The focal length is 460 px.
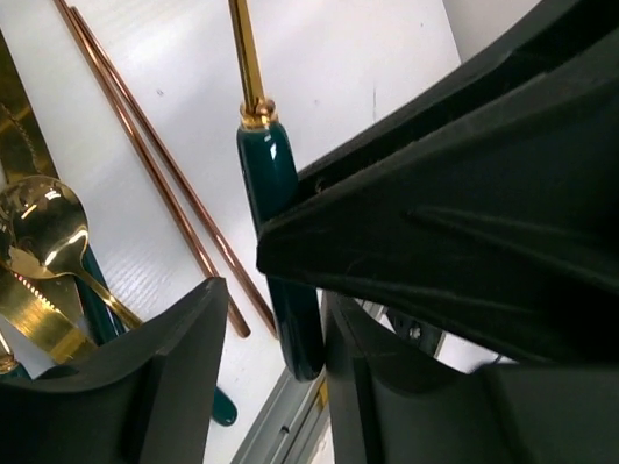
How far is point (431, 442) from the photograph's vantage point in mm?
45

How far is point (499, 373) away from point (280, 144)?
0.238 ft

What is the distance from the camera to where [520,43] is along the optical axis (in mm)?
95

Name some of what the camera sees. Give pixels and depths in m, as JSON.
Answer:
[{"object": "metal rail", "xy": [277, 444], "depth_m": 0.322}]

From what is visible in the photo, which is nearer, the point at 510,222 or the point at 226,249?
the point at 510,222

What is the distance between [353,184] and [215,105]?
0.696ft

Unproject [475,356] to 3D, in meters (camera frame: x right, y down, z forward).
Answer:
(0.214, 0.161, 0.595)

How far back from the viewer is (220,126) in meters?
0.28

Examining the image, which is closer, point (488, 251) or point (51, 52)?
point (488, 251)

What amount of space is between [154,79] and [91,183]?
7.0 centimetres

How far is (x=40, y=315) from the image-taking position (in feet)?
0.62

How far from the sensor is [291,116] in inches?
13.22

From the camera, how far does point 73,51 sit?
214 mm

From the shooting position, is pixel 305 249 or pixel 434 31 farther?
pixel 434 31

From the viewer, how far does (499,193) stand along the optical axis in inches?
3.39

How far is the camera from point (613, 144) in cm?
7.8

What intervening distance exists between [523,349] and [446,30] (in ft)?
1.82

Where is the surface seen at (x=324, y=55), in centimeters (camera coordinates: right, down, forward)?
(1.1, -14.2, 36.9)
